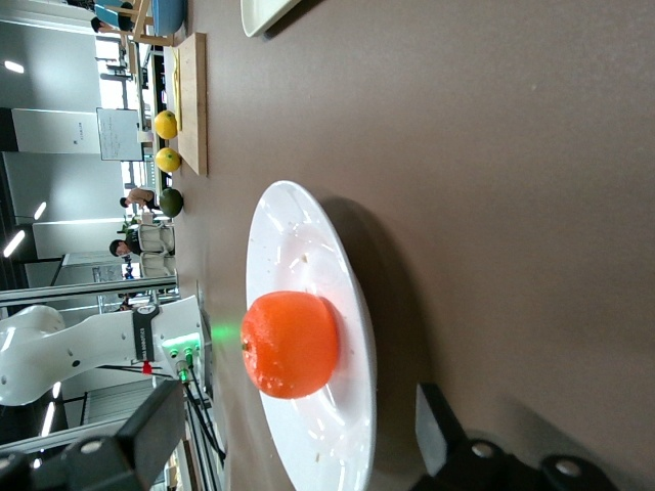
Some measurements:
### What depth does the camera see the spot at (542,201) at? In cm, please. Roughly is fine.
Roughly 13 centimetres from the viewpoint.

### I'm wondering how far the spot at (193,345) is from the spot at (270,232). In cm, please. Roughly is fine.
Close to 66 centimetres.

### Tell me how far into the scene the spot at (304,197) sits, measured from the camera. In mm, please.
It's roughly 231 millimetres from the lens.

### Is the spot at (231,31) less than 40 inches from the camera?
Yes

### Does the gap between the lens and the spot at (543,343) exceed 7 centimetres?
Yes

